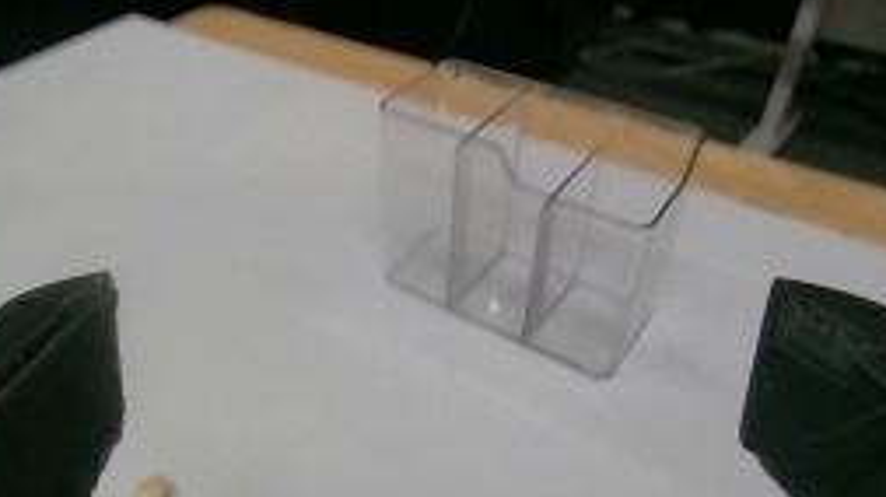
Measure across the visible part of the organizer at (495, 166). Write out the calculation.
Real size ≈ 11.3 cm
Opposite edges: (485, 322), (551, 90)
Apparent size = √((551 − 485)² + (322 − 90)²) = 241 px
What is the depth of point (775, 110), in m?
1.591
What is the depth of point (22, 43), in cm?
123.5
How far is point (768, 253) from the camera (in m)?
0.411
